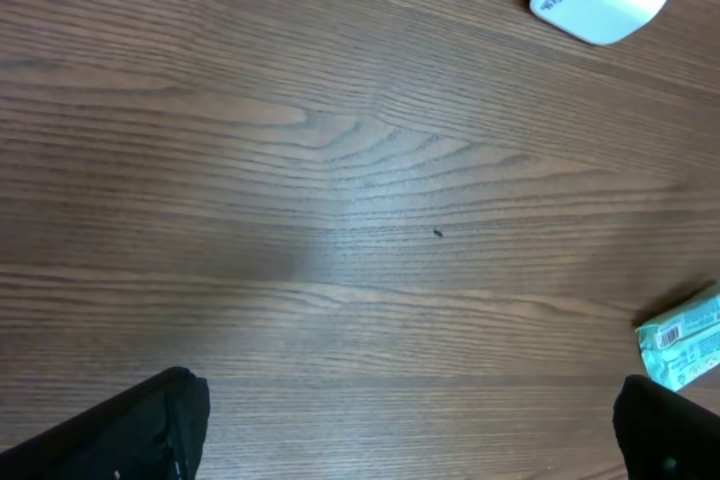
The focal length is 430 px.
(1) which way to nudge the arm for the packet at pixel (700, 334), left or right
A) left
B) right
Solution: B
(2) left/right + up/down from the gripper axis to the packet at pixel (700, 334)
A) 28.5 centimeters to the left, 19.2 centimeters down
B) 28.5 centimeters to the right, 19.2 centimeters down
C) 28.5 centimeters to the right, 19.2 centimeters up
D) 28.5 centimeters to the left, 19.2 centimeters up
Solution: B
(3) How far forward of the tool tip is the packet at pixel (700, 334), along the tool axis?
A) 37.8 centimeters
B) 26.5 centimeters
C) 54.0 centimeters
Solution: B
